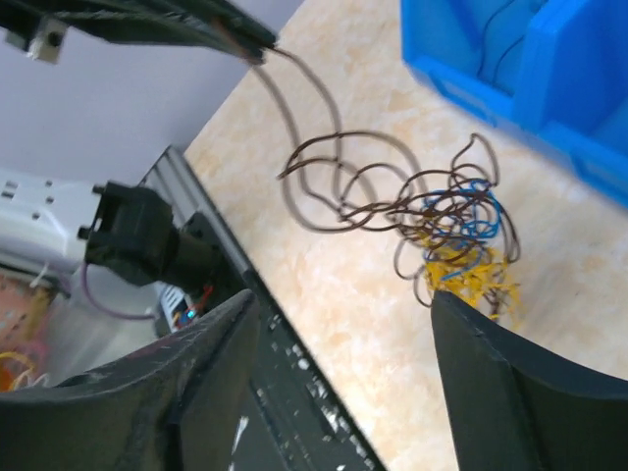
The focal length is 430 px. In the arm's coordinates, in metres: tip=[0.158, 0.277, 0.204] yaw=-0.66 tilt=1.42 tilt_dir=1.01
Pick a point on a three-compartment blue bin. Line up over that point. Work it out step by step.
Three-compartment blue bin: pixel (625, 83)
Going straight down, the gripper lands at: (503, 386)
Offset right in the picture ≈ 0.131 m
Offset up in the picture ≈ 0.192 m
Picture right, in the arm's axes = (cos(yaw), sin(yaw)) = (cos(-0.66), sin(-0.66)) = (0.790, -0.613)
Picture up, in the arm's axes = (-sin(yaw), cos(yaw)) = (0.613, 0.790)
Move = offset right * picture right + offset up * picture up = 0.131 * (0.790, -0.613) + 0.192 * (0.613, 0.790) = (0.221, 0.071) m
Goal = tip + move = (0.158, 0.277) + (0.221, 0.071) = (0.379, 0.348) m
Distance to move = sqrt(0.221^2 + 0.071^2) = 0.232 m
Lined up before moving (within 0.02 m)? 0.232 >= 0.02, so no
